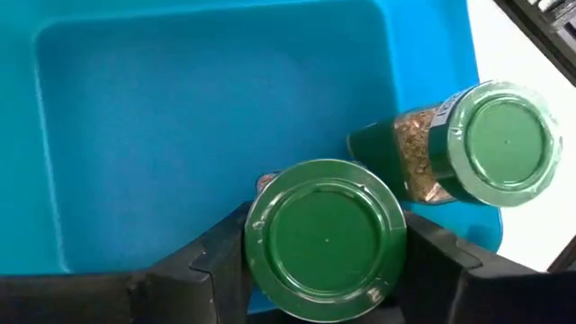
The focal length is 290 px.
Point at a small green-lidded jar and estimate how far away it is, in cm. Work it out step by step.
Pixel: (469, 149)
Edge pixels: (440, 103), (478, 203)
Size in pixels = √((478 − 440)² + (203 − 103)²) = 107 px
True size ≈ 3.8 cm
Depth = focal length × true size ÷ size in pixels = 290 × 3.8 ÷ 107 = 10.3 cm
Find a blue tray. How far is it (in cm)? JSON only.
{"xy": [173, 95], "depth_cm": 19.7}
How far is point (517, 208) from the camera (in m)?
0.23
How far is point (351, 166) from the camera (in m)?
0.08
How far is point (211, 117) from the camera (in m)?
0.20
